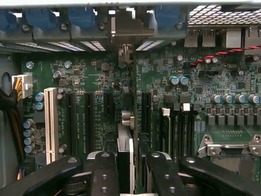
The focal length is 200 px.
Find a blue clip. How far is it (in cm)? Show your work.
Pixel: (40, 18)
Opposite edges: (26, 19), (55, 18)
Apparent size = √((55 - 26)² + (19 - 18)²) = 29 px
Actual size ≈ 1.3 cm
Distance = focal length · actual size / apparent size = 200 · 1.3 / 29 = 9.0 cm
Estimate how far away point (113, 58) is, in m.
0.215
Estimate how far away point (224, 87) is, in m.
0.215
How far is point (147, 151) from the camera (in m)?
0.117
